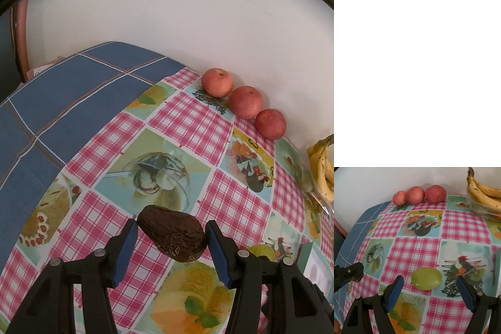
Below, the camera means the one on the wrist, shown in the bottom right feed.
Please work out how wide the green fruit @ (426,278) is. (in inches) Answer: roughly 2.0 in
Along the viewing direction, how far away is the green fruit @ (426,278) in inches? Answer: Approximately 5.0 in.
